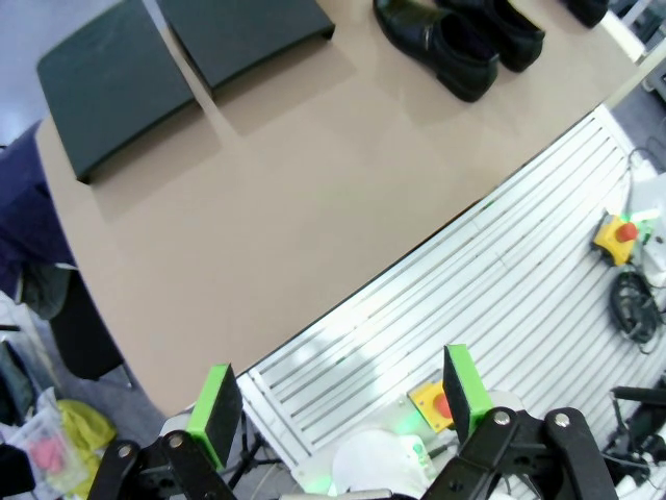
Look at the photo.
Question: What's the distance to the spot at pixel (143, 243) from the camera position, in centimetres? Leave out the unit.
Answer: 50.7

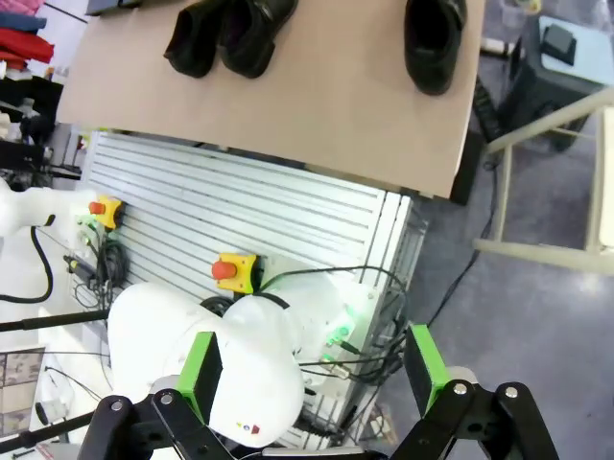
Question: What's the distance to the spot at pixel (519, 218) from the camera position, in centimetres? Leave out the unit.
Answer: 119.0

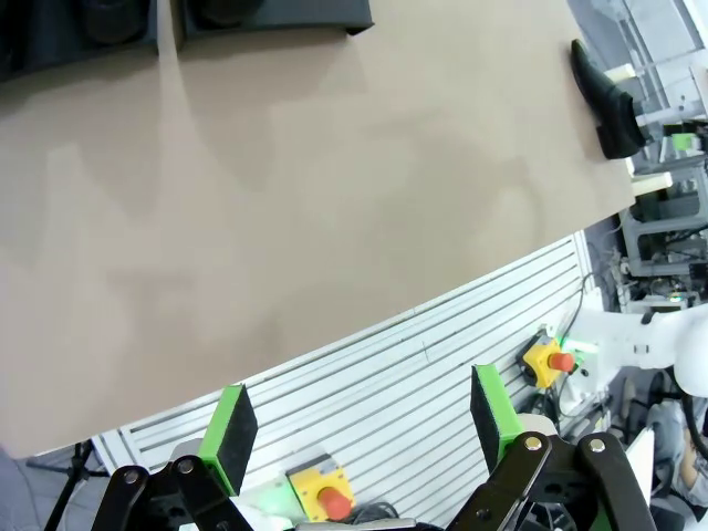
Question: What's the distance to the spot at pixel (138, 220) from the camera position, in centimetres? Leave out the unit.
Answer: 35.4

